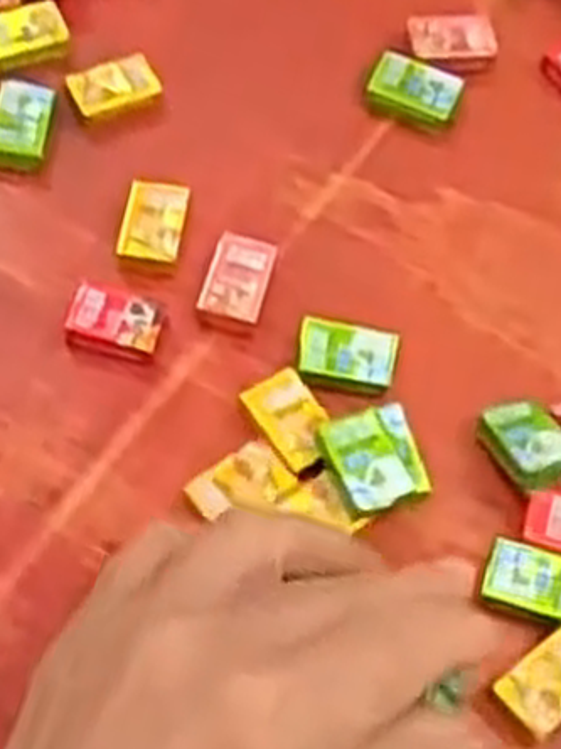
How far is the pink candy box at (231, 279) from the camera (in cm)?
36.0
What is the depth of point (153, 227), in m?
0.37
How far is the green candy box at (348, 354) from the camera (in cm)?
34.9
